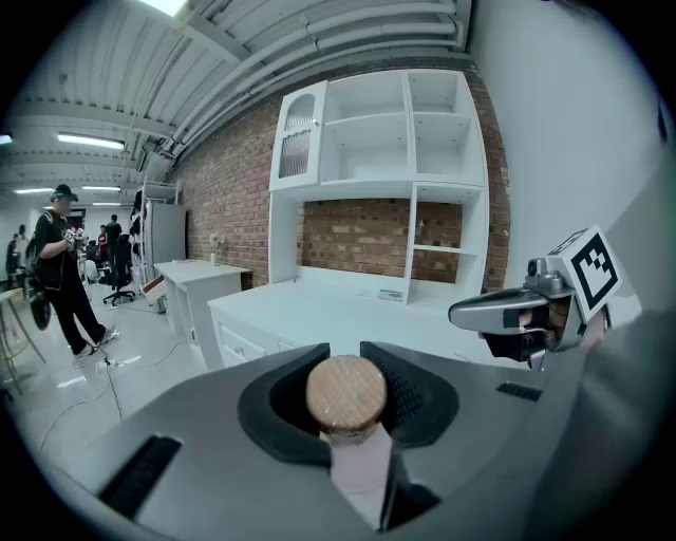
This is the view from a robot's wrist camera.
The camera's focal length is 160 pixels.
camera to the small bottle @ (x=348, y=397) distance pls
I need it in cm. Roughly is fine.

7

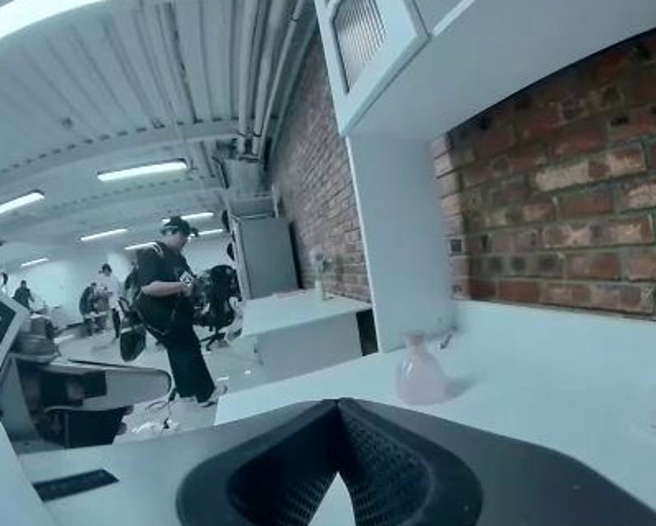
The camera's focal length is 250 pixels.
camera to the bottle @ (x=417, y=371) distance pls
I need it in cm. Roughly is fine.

34

